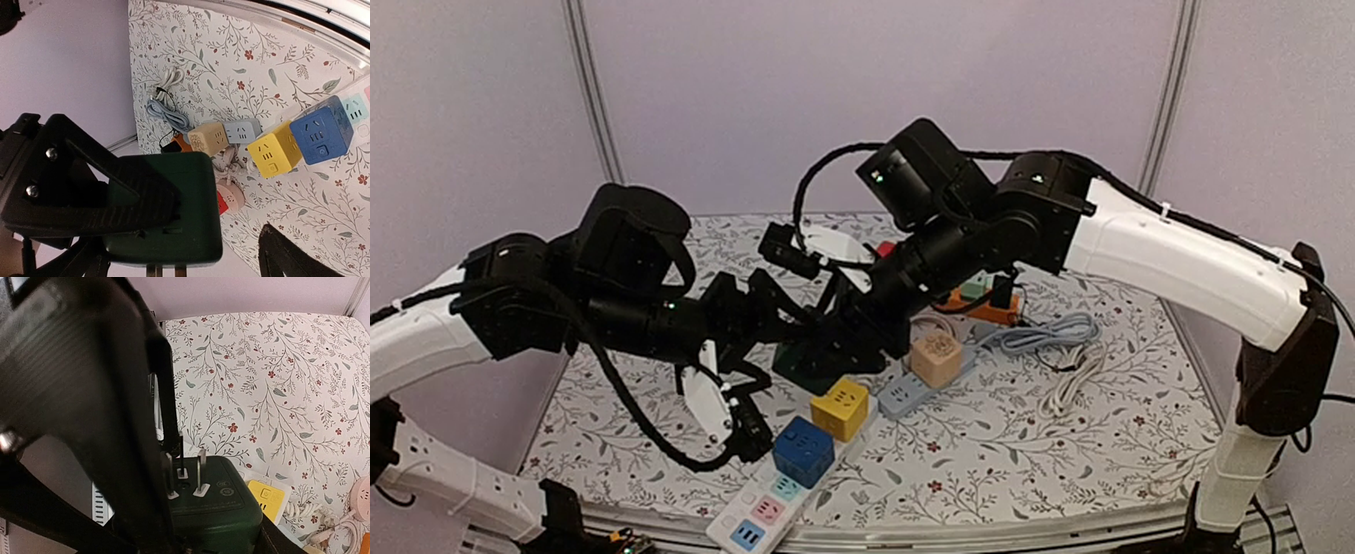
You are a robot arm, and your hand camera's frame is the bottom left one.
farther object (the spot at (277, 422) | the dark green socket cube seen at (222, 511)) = spot at (277, 422)
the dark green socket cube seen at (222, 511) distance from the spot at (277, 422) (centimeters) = 36
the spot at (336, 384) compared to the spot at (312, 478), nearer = spot at (312, 478)
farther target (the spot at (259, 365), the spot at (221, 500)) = spot at (259, 365)
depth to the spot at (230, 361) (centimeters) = 45
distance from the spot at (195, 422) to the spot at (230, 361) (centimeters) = 17
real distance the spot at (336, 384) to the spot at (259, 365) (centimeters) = 21
